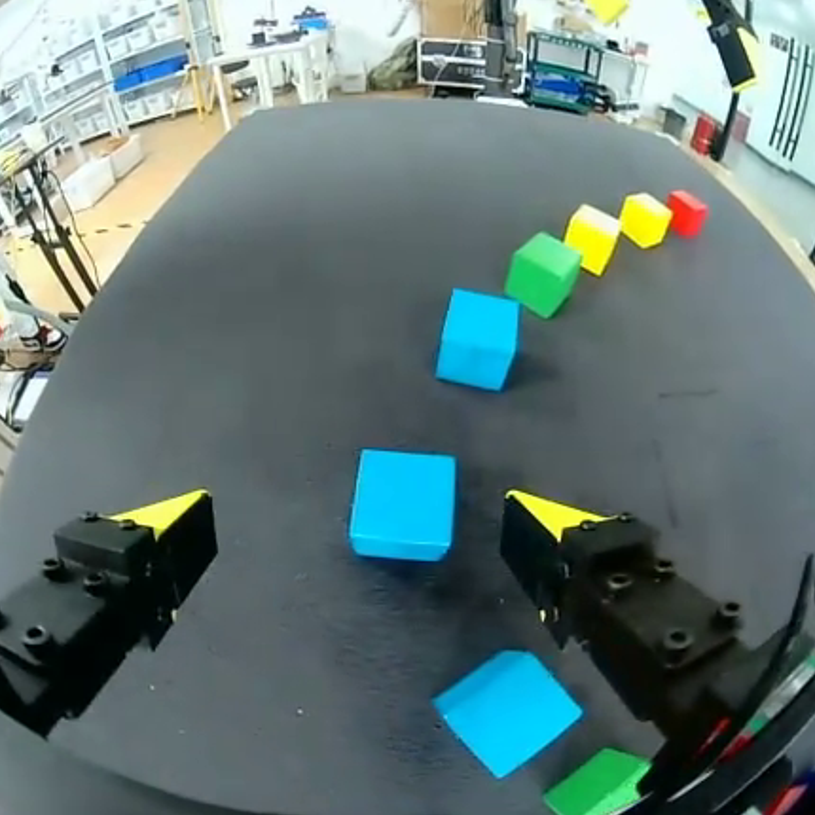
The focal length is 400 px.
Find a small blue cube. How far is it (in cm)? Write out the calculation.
Position in the image: (406, 505)
Edge pixels: (352, 501), (453, 510)
Apparent size = √((453 - 352)² + (510 - 501)²) = 101 px
Real size ≈ 3.0 cm
Distance from the camera = focal length · real size / apparent size = 400 · 3.0 / 101 = 11.9 cm
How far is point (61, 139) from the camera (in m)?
3.13
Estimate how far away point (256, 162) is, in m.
0.35
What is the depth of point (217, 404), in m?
0.17
